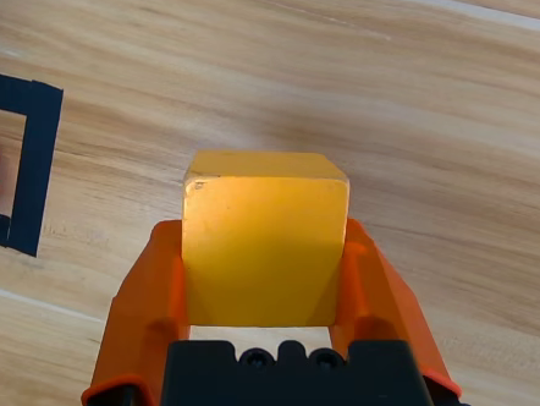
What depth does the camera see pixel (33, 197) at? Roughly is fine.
28 centimetres
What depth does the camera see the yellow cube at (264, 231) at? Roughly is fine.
12 centimetres
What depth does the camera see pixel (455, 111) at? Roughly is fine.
25 centimetres
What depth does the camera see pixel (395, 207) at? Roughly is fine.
26 centimetres
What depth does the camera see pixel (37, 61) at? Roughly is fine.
26 centimetres
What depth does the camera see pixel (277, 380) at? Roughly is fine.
7 centimetres
